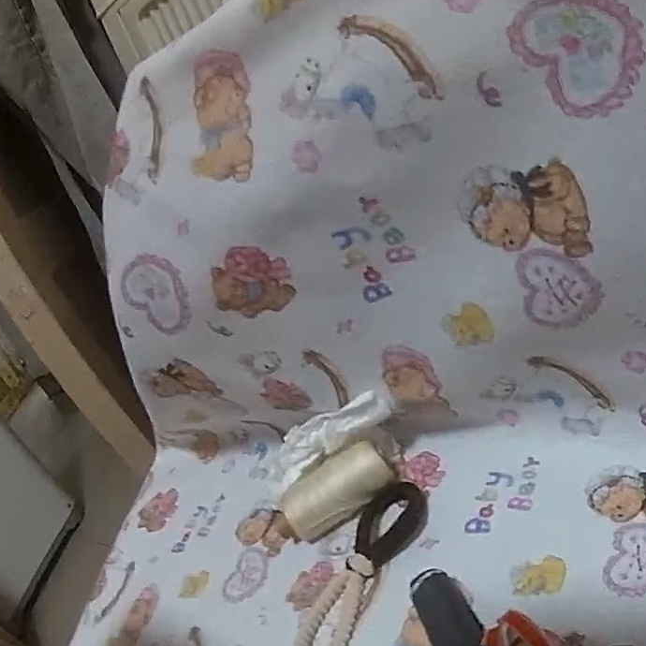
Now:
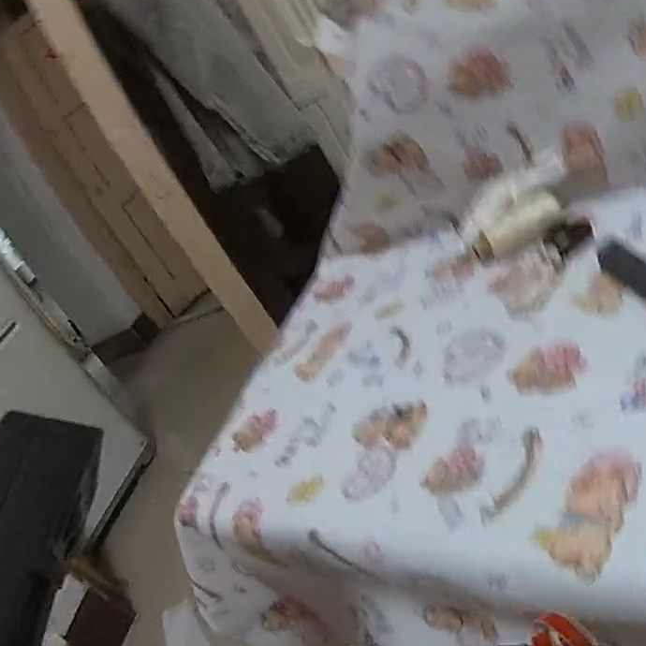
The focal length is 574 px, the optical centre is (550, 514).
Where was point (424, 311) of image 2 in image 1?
[224, 605]
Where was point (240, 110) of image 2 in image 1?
hidden
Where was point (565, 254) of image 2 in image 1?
[380, 560]
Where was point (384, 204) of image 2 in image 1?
[193, 417]
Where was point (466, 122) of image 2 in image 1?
[250, 345]
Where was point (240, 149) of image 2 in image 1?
hidden
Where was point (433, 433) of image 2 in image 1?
out of view
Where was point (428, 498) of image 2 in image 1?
out of view
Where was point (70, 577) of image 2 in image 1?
out of view
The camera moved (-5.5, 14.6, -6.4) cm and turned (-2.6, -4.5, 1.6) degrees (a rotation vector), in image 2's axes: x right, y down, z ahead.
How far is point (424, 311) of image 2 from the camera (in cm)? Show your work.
In image 1: (224, 605)
Lens distortion: too large to triangulate
Estimated depth: about 29.4 cm
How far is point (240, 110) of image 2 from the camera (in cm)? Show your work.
In image 1: hidden, so can't triangulate
Estimated depth: about 47.9 cm
